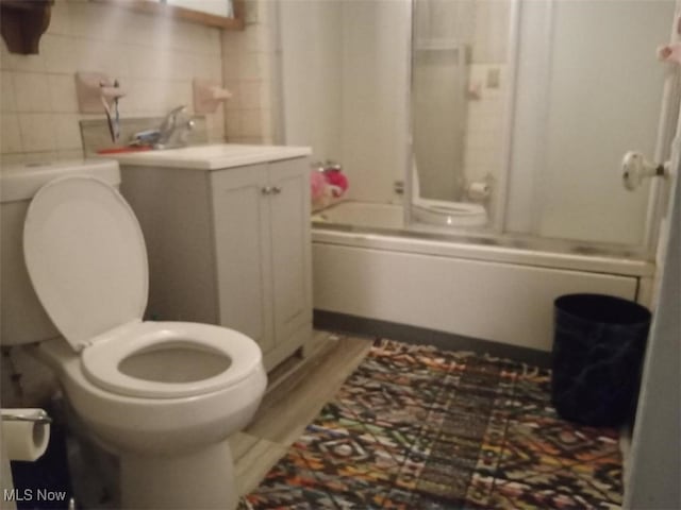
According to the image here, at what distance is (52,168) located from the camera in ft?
4.43

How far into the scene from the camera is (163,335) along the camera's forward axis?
1413mm

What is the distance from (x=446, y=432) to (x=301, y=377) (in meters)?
0.60

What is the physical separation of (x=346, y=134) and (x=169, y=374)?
2.14 metres

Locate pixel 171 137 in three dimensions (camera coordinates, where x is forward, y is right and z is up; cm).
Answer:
(202, -63, 44)

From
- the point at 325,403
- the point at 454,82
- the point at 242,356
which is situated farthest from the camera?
the point at 454,82

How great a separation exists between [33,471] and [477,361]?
4.97ft

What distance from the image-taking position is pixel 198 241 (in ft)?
5.36

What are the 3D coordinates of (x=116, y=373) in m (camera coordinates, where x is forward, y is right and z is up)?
(1.21, -0.50, -0.26)

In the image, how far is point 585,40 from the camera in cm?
243

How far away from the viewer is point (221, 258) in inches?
64.6

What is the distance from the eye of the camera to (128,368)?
139 cm

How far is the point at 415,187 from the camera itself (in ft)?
8.13

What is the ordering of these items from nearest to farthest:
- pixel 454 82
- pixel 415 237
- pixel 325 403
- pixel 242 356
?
pixel 242 356 → pixel 325 403 → pixel 415 237 → pixel 454 82

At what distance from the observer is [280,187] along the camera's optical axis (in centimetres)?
187

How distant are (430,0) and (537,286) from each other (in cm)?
143

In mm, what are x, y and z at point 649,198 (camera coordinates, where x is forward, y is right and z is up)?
(1974, 1125, 207)

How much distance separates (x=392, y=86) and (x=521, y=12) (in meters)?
0.83

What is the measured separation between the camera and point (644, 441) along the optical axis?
1.77 feet

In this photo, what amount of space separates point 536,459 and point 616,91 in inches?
67.6

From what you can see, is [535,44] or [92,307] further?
[535,44]

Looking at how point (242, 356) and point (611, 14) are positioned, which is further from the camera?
point (611, 14)

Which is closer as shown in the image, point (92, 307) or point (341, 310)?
point (92, 307)
